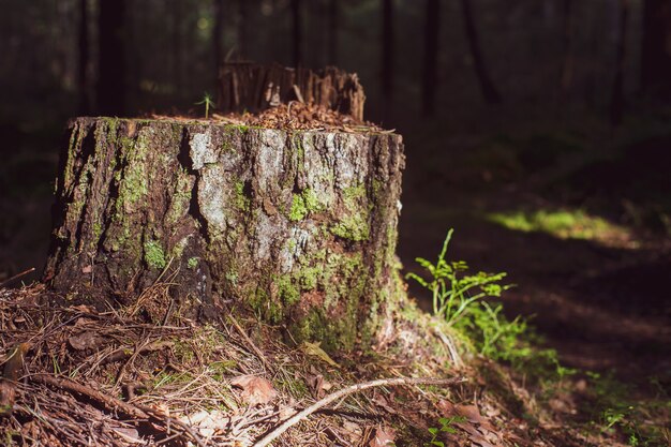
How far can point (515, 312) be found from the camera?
18.5 ft

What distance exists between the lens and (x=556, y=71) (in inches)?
1144

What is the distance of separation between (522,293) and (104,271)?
15.6 ft

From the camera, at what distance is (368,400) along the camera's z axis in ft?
8.79

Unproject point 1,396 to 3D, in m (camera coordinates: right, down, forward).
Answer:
(-1.15, 0.59, 2.03)

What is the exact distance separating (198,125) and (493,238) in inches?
258

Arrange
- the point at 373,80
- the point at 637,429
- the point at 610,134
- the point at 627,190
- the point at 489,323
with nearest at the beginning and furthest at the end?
the point at 637,429
the point at 489,323
the point at 627,190
the point at 610,134
the point at 373,80

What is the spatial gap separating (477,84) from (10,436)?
3176cm

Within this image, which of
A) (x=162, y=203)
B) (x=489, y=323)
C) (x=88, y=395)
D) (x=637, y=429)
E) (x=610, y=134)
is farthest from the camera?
(x=610, y=134)

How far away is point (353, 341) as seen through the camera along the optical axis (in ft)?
9.84

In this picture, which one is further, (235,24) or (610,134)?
(235,24)

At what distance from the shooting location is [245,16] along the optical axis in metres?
29.4

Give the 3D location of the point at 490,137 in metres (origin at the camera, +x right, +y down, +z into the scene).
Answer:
(3.81, -2.11, 14.49)

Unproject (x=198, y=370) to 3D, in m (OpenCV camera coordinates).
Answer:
(-0.57, 0.61, 2.46)

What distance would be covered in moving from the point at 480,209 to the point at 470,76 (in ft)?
79.9

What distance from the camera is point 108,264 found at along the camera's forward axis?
103 inches

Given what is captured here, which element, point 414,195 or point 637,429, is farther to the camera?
point 414,195

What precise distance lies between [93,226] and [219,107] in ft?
4.37

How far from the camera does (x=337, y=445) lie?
239cm

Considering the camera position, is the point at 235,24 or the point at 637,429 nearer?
the point at 637,429

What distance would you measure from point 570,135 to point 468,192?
14.9ft

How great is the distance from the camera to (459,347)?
3527 millimetres

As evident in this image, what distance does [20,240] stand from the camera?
302 inches
